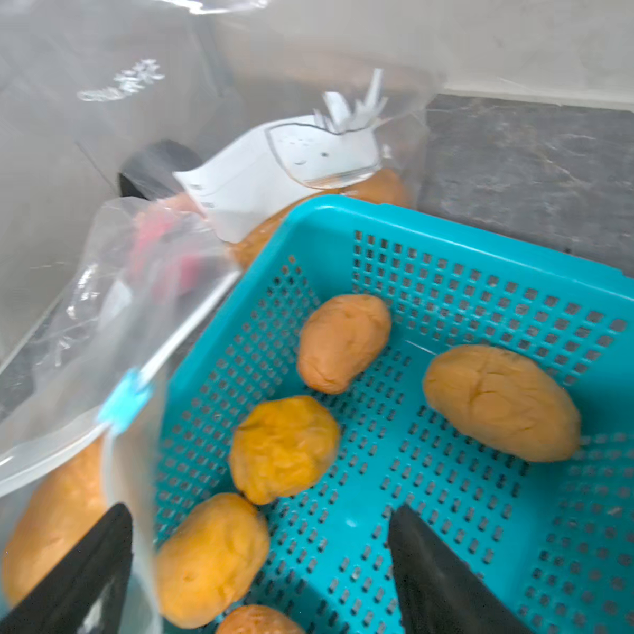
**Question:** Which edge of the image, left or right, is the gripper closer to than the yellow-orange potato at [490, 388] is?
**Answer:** Left.

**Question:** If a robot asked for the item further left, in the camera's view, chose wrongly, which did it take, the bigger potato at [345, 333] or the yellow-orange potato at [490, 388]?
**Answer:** The yellow-orange potato.

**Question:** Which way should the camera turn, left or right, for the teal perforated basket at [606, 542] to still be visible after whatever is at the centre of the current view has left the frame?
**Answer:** Right.

